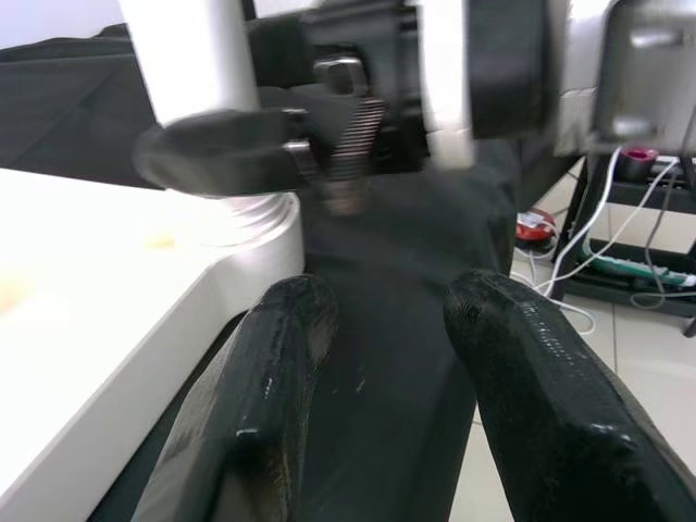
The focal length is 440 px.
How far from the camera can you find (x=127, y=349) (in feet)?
0.510

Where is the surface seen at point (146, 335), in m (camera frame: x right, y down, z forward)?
(-0.075, 0.028, 0.160)

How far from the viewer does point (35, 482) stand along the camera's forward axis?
0.126 m

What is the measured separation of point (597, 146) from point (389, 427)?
0.405ft

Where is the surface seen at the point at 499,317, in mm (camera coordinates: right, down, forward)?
(25, 10, 76)

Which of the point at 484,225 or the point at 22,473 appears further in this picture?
the point at 484,225

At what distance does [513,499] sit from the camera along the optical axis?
0.070 metres

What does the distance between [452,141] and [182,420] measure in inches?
3.94

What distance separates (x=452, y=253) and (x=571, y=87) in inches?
5.75

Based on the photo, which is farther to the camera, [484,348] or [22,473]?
[22,473]

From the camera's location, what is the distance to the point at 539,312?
0.072 m

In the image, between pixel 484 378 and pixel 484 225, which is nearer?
pixel 484 378

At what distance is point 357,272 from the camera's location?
24.9cm

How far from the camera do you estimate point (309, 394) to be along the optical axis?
0.263 feet

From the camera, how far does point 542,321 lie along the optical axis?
70mm

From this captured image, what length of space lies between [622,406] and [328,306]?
0.057 metres

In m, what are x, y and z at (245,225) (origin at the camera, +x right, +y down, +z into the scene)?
(-0.047, -0.014, 0.196)

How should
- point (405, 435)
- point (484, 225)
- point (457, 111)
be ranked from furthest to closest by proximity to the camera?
point (484, 225) → point (405, 435) → point (457, 111)

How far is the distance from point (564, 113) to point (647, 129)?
2.1 cm

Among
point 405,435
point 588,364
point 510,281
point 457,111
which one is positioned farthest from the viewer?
point 405,435

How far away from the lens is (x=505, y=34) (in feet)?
0.368

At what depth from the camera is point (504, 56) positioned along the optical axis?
11.3 centimetres

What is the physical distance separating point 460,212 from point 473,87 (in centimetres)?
17.1
